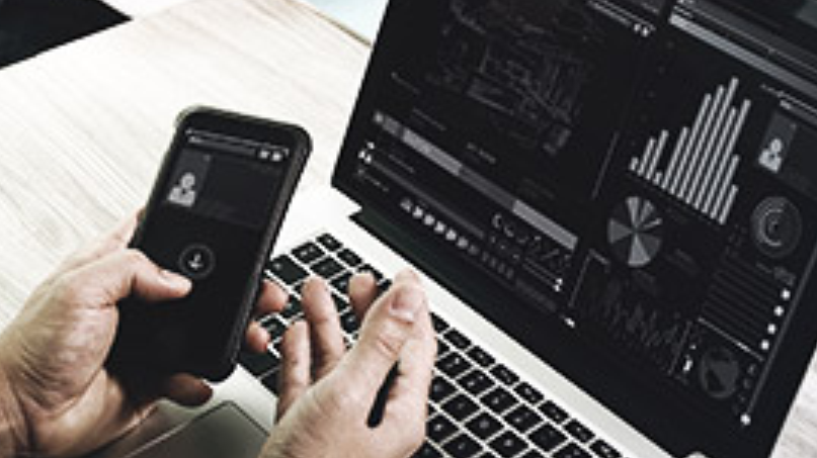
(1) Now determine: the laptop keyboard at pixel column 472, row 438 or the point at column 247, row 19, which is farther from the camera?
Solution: the point at column 247, row 19
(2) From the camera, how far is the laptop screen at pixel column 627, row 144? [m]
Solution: about 1.215 meters
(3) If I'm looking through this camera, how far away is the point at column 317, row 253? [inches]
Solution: about 51.9 inches
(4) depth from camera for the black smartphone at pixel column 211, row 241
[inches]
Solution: about 47.7 inches
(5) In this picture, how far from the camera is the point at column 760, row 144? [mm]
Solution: about 1164 millimeters
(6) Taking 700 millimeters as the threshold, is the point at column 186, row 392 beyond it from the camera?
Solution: yes
